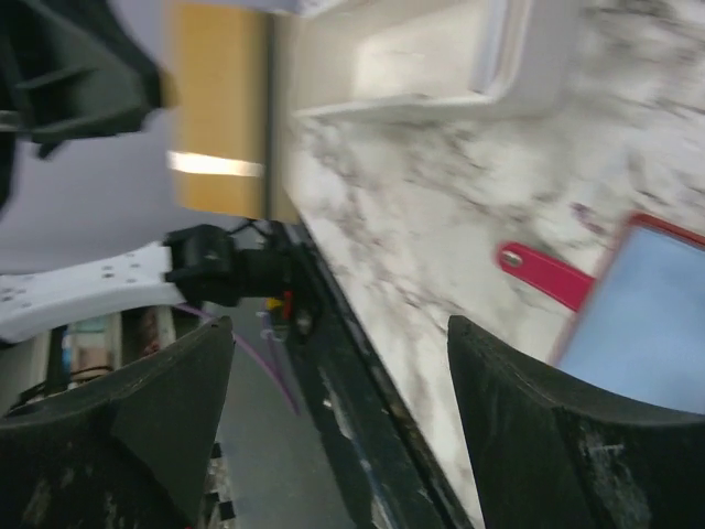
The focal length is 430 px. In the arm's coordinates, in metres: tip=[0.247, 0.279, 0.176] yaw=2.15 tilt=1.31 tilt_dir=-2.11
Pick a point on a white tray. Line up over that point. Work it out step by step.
White tray: pixel (376, 60)
Going straight down, the gripper lands at: (580, 327)
Offset right in the image ≈ -0.168 m
Offset up in the image ≈ 0.260 m
Image right, in the arm's axes = (cos(yaw), sin(yaw)) = (cos(2.15), sin(2.15)) = (-0.547, 0.837)
Image up, in the arm's axes = (-sin(yaw), cos(yaw)) = (-0.837, -0.547)
Move = offset right × image right + offset up × image up = -0.168 × (-0.547, 0.837) + 0.260 × (-0.837, -0.547) = (-0.126, -0.283) m
Target = tip + move = (0.247, 0.279) + (-0.126, -0.283) = (0.121, -0.004) m
Distance to move = √((-0.126)² + (-0.283)²) = 0.310 m
Lined up to begin with (within 0.02 m)? 0.310 ≥ 0.02, so no
